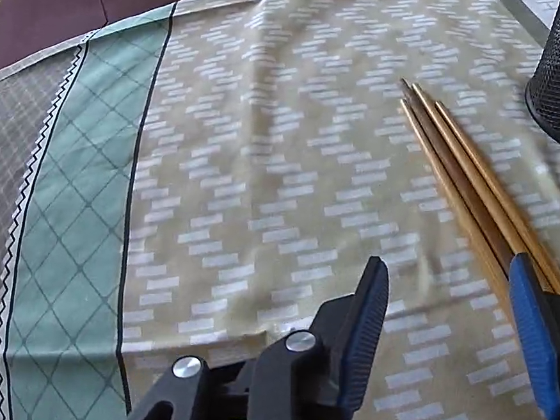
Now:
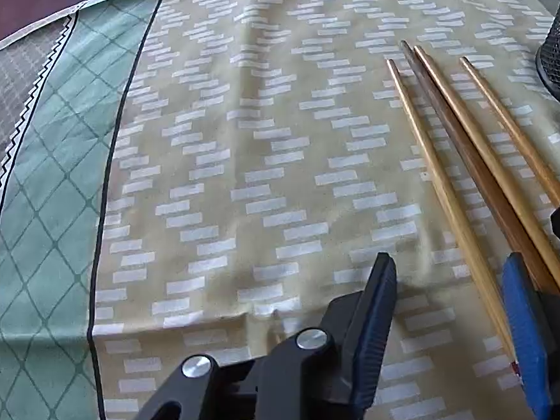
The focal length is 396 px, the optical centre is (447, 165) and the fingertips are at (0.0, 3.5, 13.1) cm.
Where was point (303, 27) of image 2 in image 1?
[307, 65]
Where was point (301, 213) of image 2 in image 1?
[313, 241]
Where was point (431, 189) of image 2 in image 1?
[429, 219]
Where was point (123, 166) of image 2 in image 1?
[144, 197]
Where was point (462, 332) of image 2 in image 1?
[458, 345]
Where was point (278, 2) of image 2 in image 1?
[283, 40]
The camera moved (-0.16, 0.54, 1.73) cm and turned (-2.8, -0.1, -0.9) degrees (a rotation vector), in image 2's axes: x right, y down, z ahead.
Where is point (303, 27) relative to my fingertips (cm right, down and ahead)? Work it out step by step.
Same point in image 1: (307, 65)
Lens distortion: too large to triangulate
Depth ≈ 20.4 cm
Right of the camera ≈ -8.2 cm
Down from the camera ≈ -7.9 cm
From the fingertips = (right, down, depth) - fingertips = (-8.2, -7.9, 20.4) - (0.0, 3.5, 13.1) = (-8.2, -11.4, 7.3) cm
If I closed now, would that point be between the fingertips? no
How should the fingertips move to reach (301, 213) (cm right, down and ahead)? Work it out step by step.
Same point in image 1: (313, 241)
Lens distortion: small
Corrected for the turn = (313, 241) rotated by (2.8, 0.1, 0.9) degrees = (314, 219)
Parallax in x = 314 - 301 = 13 px
Pixels from centre = 314 - 447 = -133 px
Depth = (focal length × move right - pixels from centre × move ahead) / parallax = (396 × (-0.16) - (-133) × 1.73) / 13 = (-63.36 - (-230.09)) / 13 = 166.73 / 13 = 12.8 cm
Right of the camera ≈ -5.0 cm
Down from the camera ≈ 1.6 cm
From the fingertips = (right, down, depth) - fingertips = (-5.0, 1.6, 12.8) - (0.0, 3.5, 13.1) = (-5.0, -1.9, -0.3) cm
If I closed now, would that point be between the fingertips? maybe
